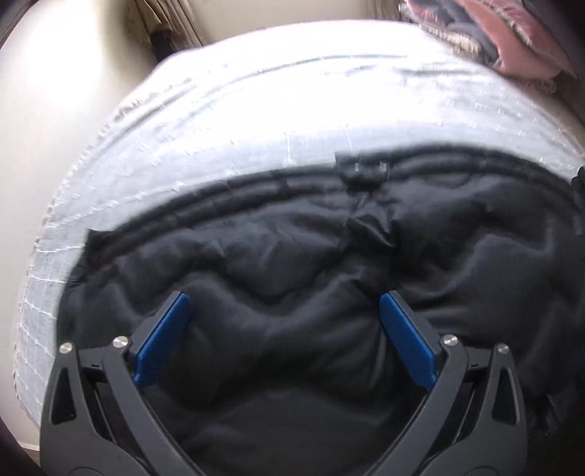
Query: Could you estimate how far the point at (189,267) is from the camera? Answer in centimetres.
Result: 12.1 cm
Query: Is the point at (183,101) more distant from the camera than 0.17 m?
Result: yes
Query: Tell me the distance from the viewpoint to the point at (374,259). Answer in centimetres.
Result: 11.1 cm
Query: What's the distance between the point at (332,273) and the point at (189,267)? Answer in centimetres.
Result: 7.9 cm
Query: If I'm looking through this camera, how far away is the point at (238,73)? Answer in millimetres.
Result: 420 mm
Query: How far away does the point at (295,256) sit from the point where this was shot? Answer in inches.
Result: 4.4 in
